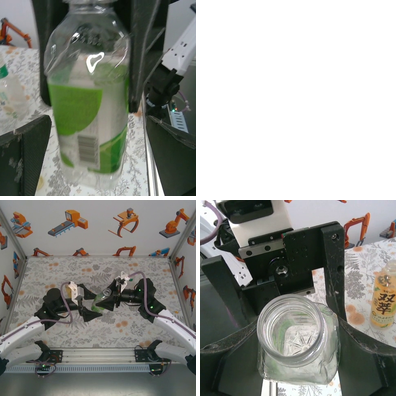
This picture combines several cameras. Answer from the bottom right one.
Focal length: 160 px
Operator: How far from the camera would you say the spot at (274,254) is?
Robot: 172 mm
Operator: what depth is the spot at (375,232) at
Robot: 749 mm
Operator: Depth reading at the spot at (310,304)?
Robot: 108 mm
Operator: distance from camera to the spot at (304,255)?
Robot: 160 mm
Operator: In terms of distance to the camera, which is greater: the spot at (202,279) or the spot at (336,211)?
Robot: The spot at (202,279)
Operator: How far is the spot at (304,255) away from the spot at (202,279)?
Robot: 879 mm
